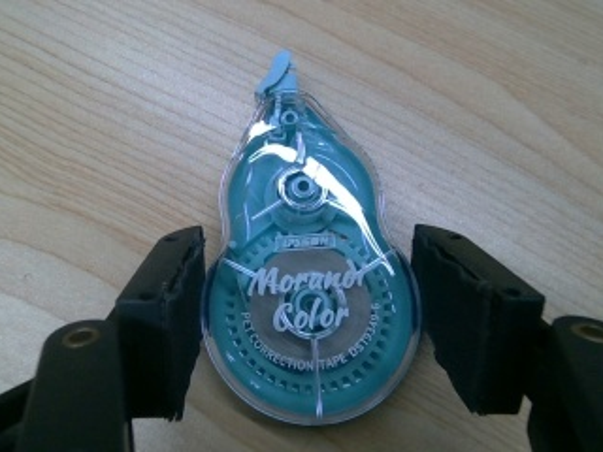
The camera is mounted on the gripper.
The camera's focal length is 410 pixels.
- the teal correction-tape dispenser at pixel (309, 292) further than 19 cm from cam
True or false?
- false
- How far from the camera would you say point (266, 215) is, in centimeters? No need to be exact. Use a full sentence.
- From the lens, point (266, 215) is about 9 cm away.
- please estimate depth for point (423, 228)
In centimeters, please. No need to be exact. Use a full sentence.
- Seen from the camera, point (423, 228) lies at a depth of 9 cm.
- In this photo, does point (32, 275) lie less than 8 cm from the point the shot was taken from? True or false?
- false
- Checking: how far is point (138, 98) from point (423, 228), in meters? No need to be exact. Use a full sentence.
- The straight-line distance between point (138, 98) and point (423, 228) is 0.09 m.
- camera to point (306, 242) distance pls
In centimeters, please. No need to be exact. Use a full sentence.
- The range from the camera to point (306, 242) is 10 cm.
